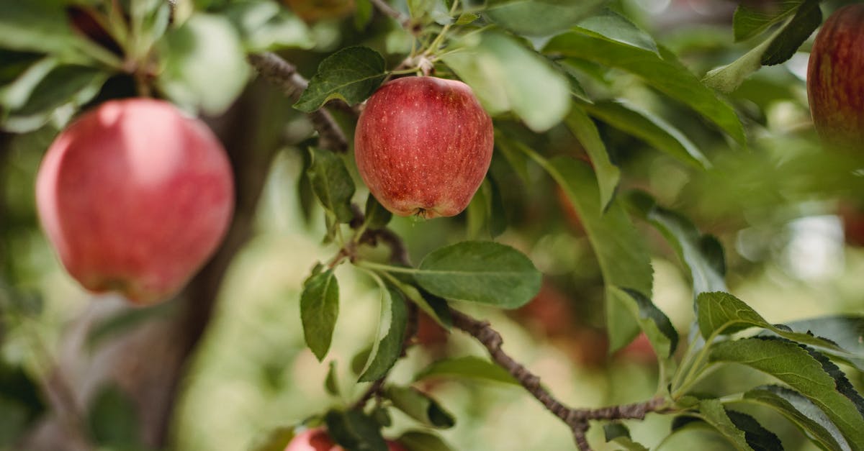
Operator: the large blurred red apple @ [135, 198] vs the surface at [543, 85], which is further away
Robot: large blurred red apple @ [135, 198]
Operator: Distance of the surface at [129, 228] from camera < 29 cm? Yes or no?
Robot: no
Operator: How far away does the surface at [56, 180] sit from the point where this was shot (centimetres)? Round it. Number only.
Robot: 38
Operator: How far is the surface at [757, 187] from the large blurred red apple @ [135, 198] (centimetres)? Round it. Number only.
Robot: 25
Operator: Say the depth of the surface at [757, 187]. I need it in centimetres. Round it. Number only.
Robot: 20
